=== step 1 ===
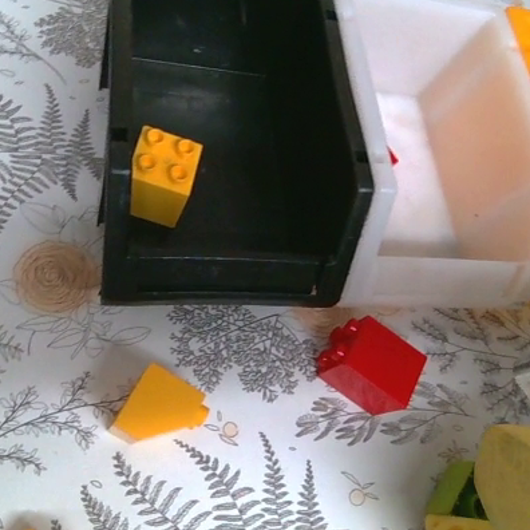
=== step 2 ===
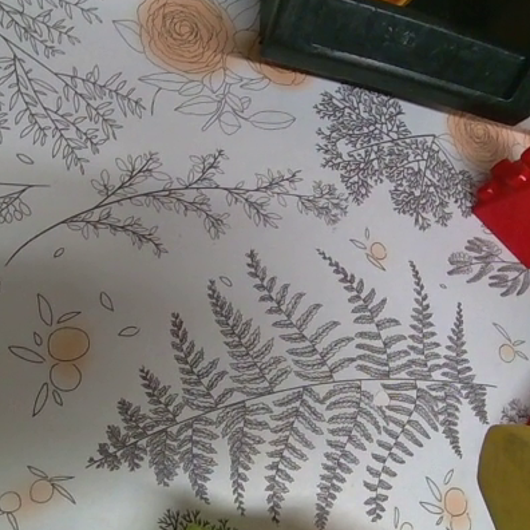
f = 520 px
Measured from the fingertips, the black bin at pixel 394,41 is 162 mm away.
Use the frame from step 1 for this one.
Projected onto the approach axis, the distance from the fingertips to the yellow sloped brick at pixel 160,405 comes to 105 mm.
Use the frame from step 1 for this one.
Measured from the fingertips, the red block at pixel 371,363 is 182 mm away.
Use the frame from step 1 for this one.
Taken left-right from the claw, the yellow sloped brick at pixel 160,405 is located 24 mm to the left.
